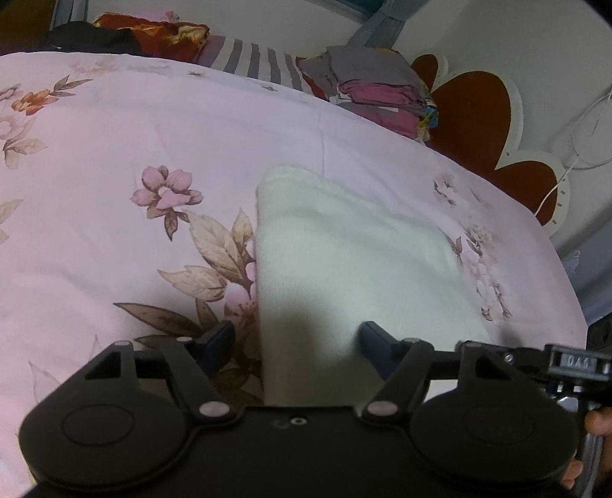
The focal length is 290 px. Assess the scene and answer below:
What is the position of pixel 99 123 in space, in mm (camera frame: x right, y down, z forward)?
(-177, -122, 186)

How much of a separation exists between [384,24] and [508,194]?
4.019 feet

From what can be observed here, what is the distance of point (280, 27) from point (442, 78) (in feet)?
3.18

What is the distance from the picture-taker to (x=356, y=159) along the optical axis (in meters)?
0.32

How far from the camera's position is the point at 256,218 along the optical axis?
20.4cm

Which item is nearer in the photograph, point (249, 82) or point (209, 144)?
point (209, 144)

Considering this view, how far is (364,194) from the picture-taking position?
0.29 m

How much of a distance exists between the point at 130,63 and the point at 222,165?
23.9 cm

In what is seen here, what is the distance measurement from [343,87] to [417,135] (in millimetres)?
412

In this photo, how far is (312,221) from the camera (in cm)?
17.2

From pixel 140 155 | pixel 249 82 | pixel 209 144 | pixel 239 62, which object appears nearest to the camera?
pixel 140 155

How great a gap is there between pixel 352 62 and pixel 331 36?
0.41 metres

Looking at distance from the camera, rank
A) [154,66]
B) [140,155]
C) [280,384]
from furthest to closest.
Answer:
1. [154,66]
2. [140,155]
3. [280,384]

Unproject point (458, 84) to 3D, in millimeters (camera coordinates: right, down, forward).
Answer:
(839, -925, 1122)

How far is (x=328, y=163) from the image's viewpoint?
0.947ft

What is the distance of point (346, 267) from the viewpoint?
163 mm

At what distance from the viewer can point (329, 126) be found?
341mm

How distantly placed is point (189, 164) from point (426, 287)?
0.20 meters

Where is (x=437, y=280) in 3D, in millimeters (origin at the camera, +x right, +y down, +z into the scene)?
(108, 15, 206)

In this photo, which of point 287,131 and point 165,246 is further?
point 287,131

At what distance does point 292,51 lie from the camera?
138.8cm

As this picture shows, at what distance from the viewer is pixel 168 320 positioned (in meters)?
0.14
